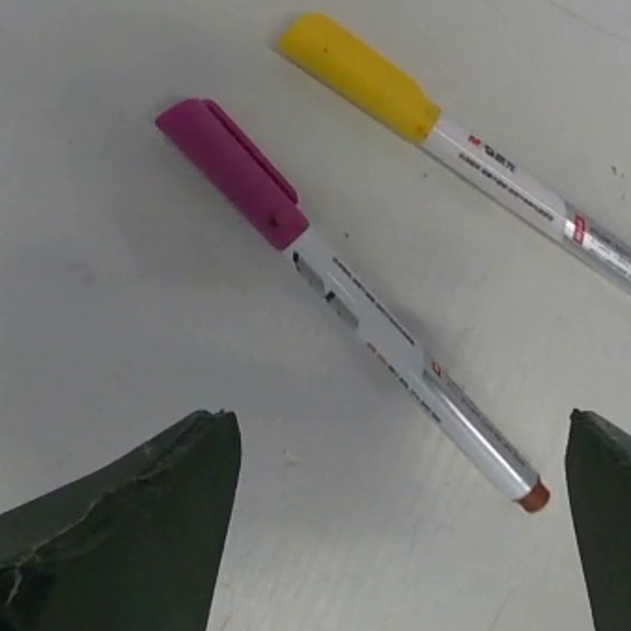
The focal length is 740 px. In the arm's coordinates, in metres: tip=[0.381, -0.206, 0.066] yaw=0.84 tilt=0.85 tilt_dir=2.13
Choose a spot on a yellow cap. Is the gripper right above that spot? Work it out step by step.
Yellow cap: pixel (316, 43)
Where the gripper would land: (348, 395)
Offset right in the image ≈ -0.010 m
Offset up in the image ≈ 0.088 m
Image right, in the arm's axes = (cos(yaw), sin(yaw)) = (cos(0.84), sin(0.84)) = (0.667, 0.745)
Image up, in the arm's axes = (-sin(yaw), cos(yaw)) = (-0.745, 0.667)
Move = offset right × image right + offset up × image up = -0.010 × (0.667, 0.745) + 0.088 × (-0.745, 0.667) = (-0.072, 0.051) m
Target = tip + move = (0.381, -0.206) + (-0.072, 0.051) = (0.309, -0.155) m
Length of the move = √((-0.072)² + 0.051²) = 0.088 m
Lined up (within 0.02 m)? 0.088 ≥ 0.02, so no
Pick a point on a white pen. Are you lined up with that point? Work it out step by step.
White pen: pixel (196, 126)
Where the gripper would land: (348, 395)
Offset right in the image ≈ -0.038 m
Offset up in the image ≈ 0.067 m
Image right, in the arm's axes = (cos(yaw), sin(yaw)) = (cos(0.84), sin(0.84)) = (0.667, 0.745)
Image up, in the arm's axes = (-sin(yaw), cos(yaw)) = (-0.745, 0.667)
Move = offset right × image right + offset up × image up = -0.038 × (0.667, 0.745) + 0.067 × (-0.745, 0.667) = (-0.075, 0.016) m
Target = tip + move = (0.381, -0.206) + (-0.075, 0.016) = (0.306, -0.190) m
Length of the move = √((-0.075)² + 0.016²) = 0.077 m
Lined up (within 0.02 m)? 0.077 ≥ 0.02, so no
